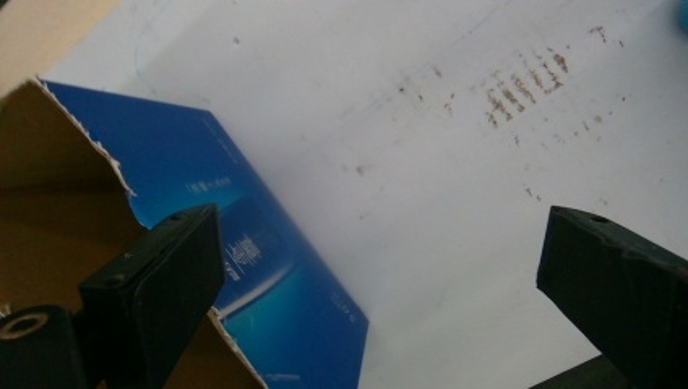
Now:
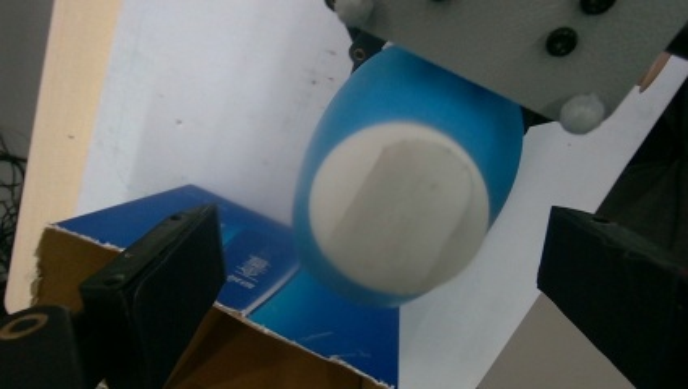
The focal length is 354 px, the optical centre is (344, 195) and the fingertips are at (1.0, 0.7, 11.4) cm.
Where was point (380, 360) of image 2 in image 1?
out of view
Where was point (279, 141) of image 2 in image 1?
[330, 127]
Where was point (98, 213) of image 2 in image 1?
[96, 93]
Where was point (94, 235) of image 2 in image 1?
[86, 125]
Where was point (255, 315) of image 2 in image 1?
[231, 322]
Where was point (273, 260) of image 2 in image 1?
[266, 251]
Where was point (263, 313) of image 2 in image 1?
[239, 323]
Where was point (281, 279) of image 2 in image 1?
[268, 280]
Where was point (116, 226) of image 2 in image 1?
[112, 124]
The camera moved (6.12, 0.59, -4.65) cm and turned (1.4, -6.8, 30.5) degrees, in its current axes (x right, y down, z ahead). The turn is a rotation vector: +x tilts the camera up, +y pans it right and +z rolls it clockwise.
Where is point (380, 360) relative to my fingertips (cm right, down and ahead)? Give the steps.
Same point in image 1: out of view, so can't triangulate
Depth by eye ≈ 23.0 cm
Right of the camera ≈ 2.4 cm
Down from the camera ≈ 10.9 cm
Offset = (right, down, depth) − fingertips = (2.4, 10.9, 23.0) − (1.0, 0.7, 11.4) = (1.4, 10.2, 11.6) cm
If I closed now, would that point be between the fingertips? no
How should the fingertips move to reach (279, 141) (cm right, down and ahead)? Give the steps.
Same point in image 1: (330, 127)
Lens distortion: small
With the camera's turn undone = (330, 127) rotated by (-1.4, 6.8, -30.5) degrees = (340, 141)
Parallax in x = 340 − 279 = 61 px
Pixels from centre = 340 − 344 = -4 px
Depth = (focal length × move right − pixels from centre × move ahead) ÷ parallax = (354 × 6.12 − (-4) × (-4.65)) ÷ 61 = (2166.48 − 18.6) ÷ 61 = 2147.88 ÷ 61 = 35.2 cm
Right of the camera = (x − centre x) × depth ÷ focal length = (279 − 344) × 35.2 ÷ 354 = -6.5 cm
Down from the camera = (y − centre y) × depth ÷ focal length = (141 − 195) × 35.2 ÷ 354 = -5.4 cm
Offset = (right, down, depth) − fingertips = (-6.5, -5.4, 35.2) − (1.0, 0.7, 11.4) = (-7.5, -6.1, 23.8) cm
If I closed now, would that point be between the fingertips? no
